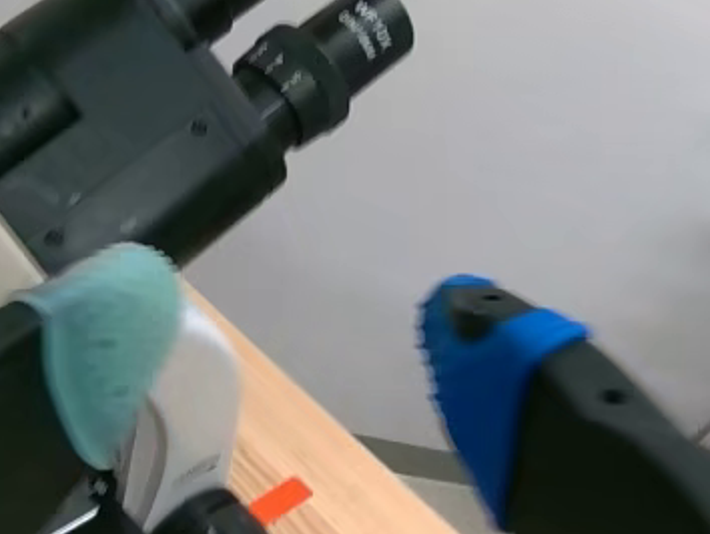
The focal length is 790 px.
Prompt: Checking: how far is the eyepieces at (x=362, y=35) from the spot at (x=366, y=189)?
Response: approximately 0.973 meters

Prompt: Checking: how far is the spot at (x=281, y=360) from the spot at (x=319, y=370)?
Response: approximately 0.071 meters

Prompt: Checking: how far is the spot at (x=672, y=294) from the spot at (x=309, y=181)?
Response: approximately 0.638 meters

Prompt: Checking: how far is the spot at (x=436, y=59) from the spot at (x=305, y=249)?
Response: approximately 0.370 meters

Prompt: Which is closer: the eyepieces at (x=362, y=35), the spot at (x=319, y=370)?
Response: the eyepieces at (x=362, y=35)

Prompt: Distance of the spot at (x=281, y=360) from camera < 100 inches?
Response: yes

